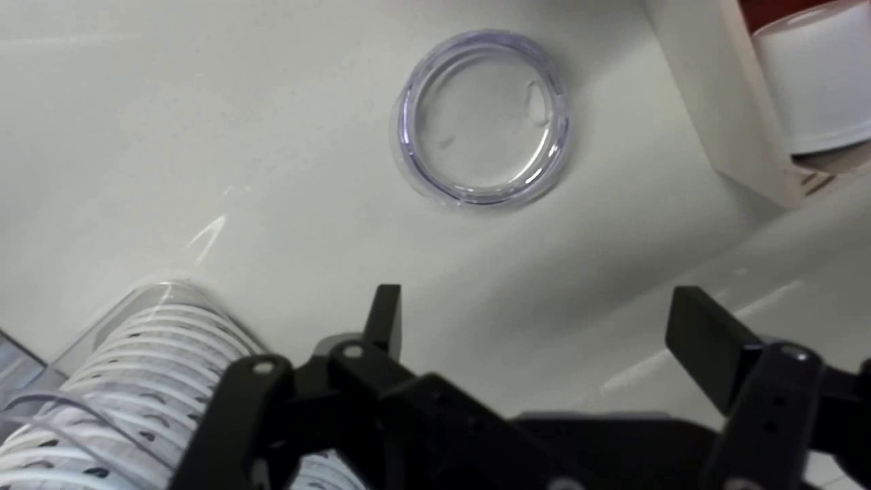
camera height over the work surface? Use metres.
approximately 0.233 metres
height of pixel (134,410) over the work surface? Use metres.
approximately 0.077 metres
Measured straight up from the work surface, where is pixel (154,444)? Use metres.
approximately 0.086 metres
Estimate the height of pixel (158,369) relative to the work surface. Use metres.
approximately 0.053 metres
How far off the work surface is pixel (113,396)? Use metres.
approximately 0.076 metres
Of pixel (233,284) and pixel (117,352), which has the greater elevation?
pixel (117,352)
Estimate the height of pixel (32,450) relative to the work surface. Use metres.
approximately 0.105 metres
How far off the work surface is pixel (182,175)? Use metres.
approximately 0.000 metres
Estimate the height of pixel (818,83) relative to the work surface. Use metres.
approximately 0.050 metres
